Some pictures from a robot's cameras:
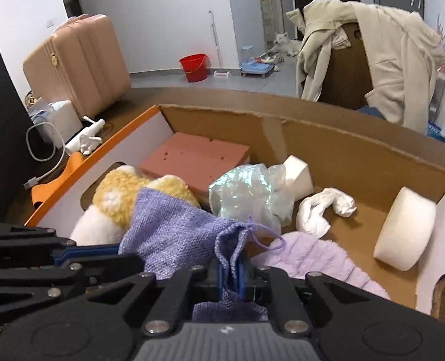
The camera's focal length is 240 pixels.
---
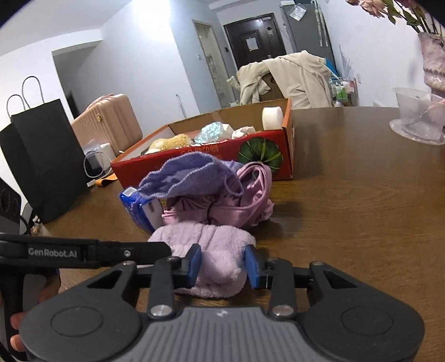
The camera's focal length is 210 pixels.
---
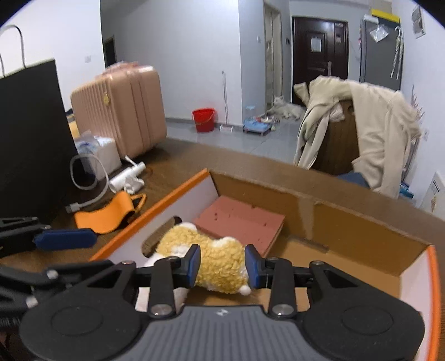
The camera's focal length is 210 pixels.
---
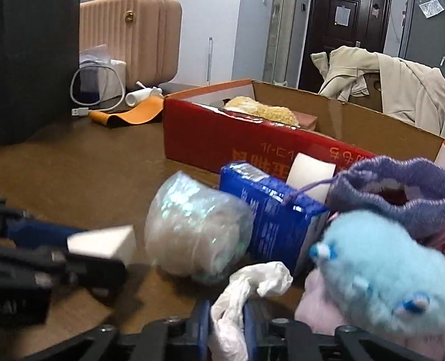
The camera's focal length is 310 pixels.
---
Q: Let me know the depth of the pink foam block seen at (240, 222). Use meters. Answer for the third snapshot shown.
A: 0.260 m
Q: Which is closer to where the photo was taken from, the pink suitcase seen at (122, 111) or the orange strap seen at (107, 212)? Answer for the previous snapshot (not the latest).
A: the orange strap
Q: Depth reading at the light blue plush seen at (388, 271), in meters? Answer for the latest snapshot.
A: 0.105 m
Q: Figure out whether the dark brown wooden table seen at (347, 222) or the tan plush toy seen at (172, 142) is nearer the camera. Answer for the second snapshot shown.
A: the dark brown wooden table
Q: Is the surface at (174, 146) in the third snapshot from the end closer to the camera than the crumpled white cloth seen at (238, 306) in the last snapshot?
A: no
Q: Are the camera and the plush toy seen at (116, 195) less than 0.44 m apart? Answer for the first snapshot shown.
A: yes
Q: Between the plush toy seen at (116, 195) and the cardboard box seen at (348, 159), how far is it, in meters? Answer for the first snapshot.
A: 0.201 m
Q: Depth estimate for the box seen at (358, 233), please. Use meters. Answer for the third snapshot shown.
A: 0.213 m
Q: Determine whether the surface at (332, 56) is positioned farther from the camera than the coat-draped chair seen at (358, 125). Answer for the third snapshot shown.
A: yes
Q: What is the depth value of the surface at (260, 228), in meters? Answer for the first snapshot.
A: 0.141 m
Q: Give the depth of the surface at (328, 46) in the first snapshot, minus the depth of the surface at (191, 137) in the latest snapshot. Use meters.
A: 0.335 m
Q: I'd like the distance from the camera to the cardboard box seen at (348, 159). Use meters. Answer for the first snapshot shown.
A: 0.184 m
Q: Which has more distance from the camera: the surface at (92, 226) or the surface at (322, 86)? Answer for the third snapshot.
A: the surface at (322, 86)
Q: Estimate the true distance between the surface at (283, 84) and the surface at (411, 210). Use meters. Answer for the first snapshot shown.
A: 2.448 m
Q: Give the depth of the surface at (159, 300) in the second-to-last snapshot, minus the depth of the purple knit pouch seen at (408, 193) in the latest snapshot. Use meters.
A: -0.082 m
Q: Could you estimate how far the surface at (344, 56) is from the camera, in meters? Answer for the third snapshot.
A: 2.804 m
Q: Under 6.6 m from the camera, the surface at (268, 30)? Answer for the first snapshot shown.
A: yes
